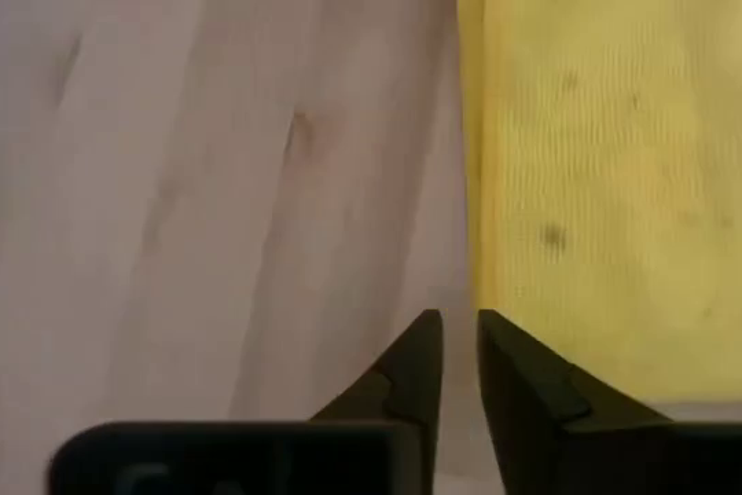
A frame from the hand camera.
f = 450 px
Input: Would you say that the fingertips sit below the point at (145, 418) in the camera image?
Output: no
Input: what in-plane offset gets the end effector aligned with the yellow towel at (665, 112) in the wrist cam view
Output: right by 2.6 inches; up by 1.8 inches
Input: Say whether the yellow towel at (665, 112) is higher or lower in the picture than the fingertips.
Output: higher
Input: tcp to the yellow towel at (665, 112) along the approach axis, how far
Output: roughly 2.1 inches
